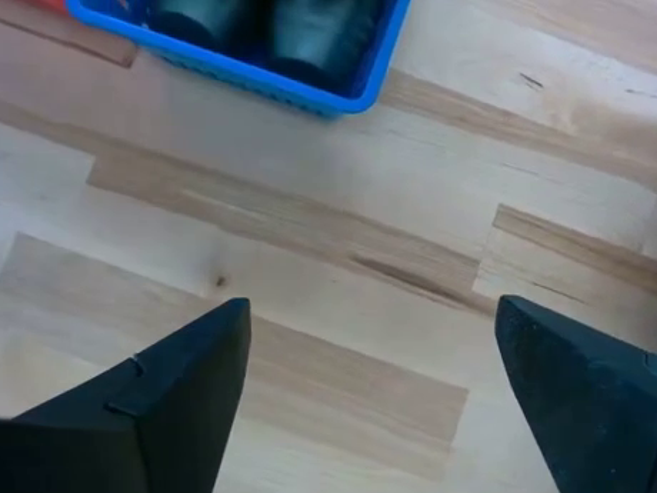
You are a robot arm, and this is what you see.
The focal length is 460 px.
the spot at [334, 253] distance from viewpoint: 0.21 m
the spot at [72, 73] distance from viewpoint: 0.22 m
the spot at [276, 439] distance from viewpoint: 0.21 m
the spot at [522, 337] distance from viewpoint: 0.10 m
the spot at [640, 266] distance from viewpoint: 0.22 m
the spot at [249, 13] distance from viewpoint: 0.19 m
